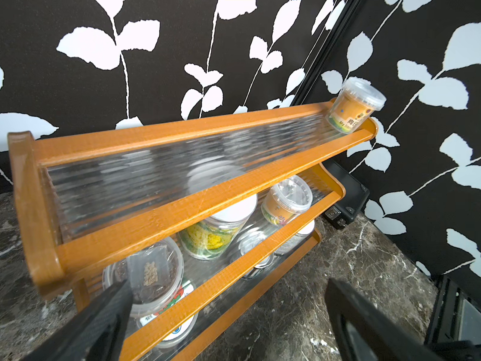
tool tip to the pale round lid at pixel (241,209), distance please
(Unit: cm) A rough figure will do. Write numbers in words.
Answer:
thirteen centimetres
